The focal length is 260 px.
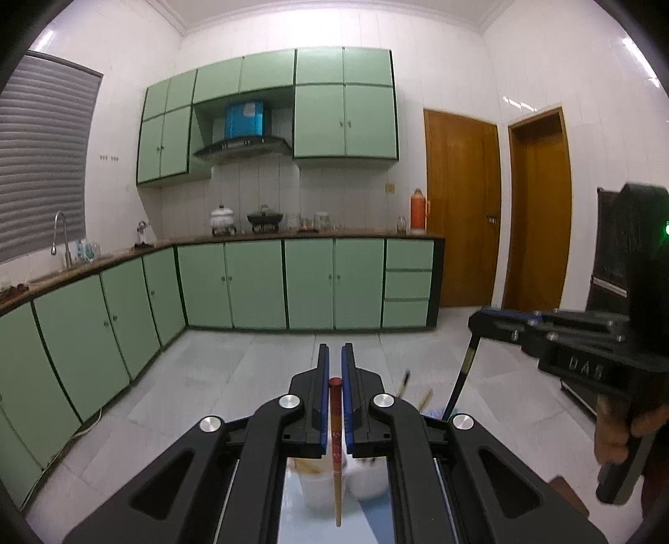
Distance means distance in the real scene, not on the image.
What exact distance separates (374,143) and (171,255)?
5.935 ft

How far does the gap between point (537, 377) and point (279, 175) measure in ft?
8.707

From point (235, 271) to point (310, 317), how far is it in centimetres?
68.3

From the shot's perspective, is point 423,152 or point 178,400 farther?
point 423,152

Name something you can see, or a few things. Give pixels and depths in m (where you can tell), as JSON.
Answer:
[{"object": "red chopstick", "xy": [335, 444]}, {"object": "white two-part utensil holder", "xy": [317, 481], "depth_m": 0.267}, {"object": "black chopstick", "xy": [460, 385]}]

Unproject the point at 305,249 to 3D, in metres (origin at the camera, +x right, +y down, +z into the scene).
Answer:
(-0.211, -0.251, 1.816)

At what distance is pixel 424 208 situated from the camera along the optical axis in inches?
73.12

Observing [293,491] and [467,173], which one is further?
[467,173]

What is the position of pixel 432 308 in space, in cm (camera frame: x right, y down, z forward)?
(78.1, 19.0, 193.8)

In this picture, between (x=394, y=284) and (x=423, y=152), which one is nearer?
(x=394, y=284)

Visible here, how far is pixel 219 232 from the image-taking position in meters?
2.003

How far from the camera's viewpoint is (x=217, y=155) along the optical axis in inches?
70.18

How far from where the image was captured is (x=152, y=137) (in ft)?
5.281

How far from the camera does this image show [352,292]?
1903 millimetres

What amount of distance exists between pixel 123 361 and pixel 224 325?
0.964 metres

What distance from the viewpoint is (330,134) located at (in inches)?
65.61

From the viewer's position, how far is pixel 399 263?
6.031 feet

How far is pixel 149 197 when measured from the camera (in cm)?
197.6
